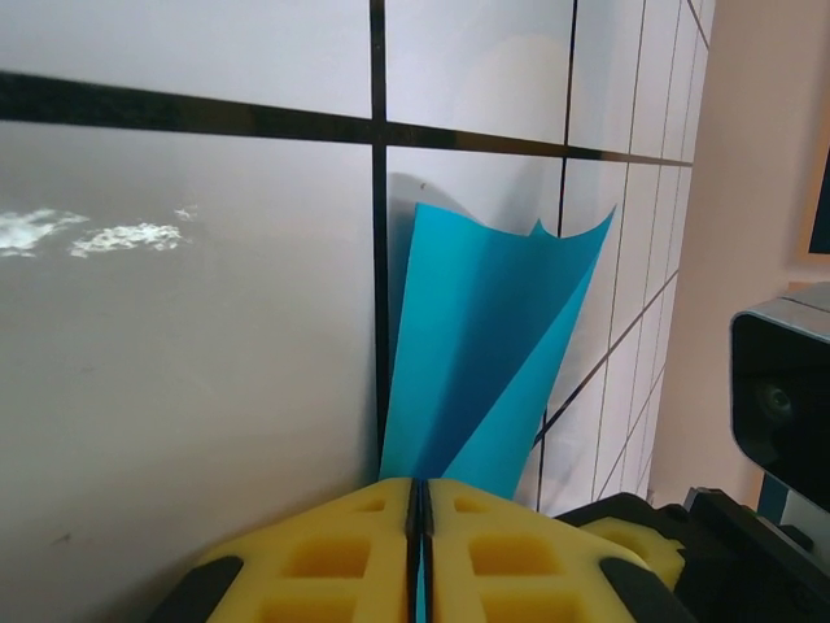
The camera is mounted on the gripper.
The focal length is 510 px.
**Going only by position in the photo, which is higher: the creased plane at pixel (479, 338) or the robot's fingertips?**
the creased plane at pixel (479, 338)

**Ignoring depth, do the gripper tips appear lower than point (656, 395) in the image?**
yes

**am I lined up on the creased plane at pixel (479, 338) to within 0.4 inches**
no

